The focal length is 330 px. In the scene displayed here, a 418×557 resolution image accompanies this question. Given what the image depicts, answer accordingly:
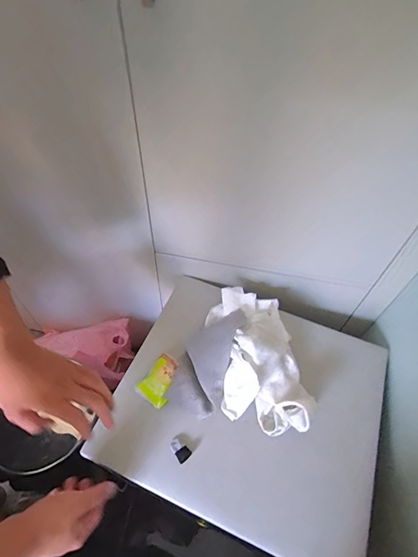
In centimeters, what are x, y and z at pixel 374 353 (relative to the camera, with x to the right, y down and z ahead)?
(27.9, 12.7, 55.9)

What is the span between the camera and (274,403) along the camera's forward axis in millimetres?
485

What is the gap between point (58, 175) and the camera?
54.3cm

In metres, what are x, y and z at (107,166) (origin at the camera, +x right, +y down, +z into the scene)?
(-0.159, -0.174, 0.515)

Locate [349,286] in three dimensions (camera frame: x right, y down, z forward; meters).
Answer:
(0.257, 0.014, 0.603)

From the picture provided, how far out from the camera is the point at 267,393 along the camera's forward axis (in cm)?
50.3

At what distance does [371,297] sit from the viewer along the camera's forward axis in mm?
614

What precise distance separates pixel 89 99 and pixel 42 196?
0.617 ft

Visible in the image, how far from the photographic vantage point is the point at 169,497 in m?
0.454

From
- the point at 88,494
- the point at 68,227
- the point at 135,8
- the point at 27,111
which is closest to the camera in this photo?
the point at 135,8

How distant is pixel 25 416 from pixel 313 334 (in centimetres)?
45.9

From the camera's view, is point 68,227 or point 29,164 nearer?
point 29,164

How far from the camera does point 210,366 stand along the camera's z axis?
52.9 cm

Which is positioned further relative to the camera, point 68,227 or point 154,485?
point 68,227

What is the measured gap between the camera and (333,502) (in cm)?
42.1

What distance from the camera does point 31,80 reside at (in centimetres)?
47.0

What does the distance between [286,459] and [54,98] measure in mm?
614

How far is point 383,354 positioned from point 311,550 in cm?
31.0

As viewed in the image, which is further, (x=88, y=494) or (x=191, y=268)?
(x=191, y=268)

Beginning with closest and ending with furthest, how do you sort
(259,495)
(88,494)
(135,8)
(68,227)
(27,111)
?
(135,8)
(88,494)
(259,495)
(27,111)
(68,227)

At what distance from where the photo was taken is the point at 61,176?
54.3 centimetres

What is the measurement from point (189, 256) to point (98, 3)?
0.379 metres

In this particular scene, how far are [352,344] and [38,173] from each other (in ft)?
1.985
